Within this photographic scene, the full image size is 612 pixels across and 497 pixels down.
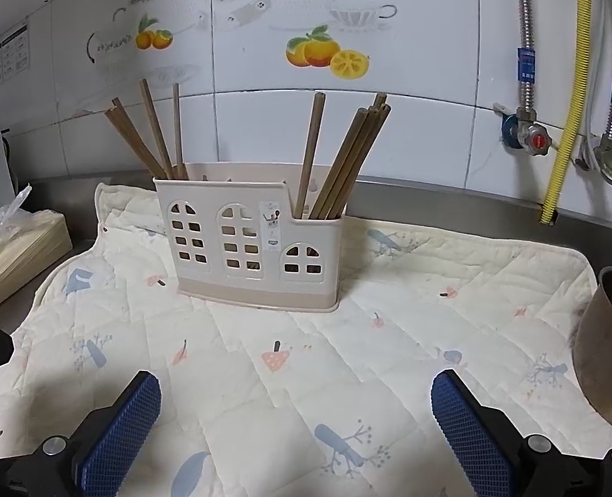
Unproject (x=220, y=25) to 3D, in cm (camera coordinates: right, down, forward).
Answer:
(-10.6, -29.4, 36.6)

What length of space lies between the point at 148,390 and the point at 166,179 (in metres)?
0.277

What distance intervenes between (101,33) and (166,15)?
128mm

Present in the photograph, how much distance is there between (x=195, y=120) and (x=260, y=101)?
0.099 metres

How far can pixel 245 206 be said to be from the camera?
0.313 m

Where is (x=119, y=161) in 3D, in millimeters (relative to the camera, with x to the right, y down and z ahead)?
(-303, -149, 490)

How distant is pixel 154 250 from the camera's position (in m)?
0.461

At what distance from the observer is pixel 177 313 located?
1.173 feet

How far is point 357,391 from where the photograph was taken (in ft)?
0.880

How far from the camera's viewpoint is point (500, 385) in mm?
262

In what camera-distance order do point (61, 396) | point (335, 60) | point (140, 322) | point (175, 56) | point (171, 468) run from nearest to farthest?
point (171, 468) < point (61, 396) < point (140, 322) < point (335, 60) < point (175, 56)

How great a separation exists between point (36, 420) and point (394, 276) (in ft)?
1.392

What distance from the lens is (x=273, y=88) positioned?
1.312 feet

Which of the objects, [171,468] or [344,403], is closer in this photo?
[171,468]

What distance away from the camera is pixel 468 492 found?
6.91 inches

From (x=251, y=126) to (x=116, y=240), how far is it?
10.51 inches

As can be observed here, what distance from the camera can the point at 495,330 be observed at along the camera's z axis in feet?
1.088

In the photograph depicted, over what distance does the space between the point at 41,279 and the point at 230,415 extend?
0.418 meters

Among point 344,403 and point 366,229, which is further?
point 366,229

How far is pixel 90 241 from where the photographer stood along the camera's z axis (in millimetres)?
534

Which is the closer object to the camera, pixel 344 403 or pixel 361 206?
pixel 344 403

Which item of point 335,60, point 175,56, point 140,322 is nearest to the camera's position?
point 140,322

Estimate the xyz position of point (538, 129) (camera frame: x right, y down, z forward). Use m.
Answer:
(0.244, -0.131, 0.284)
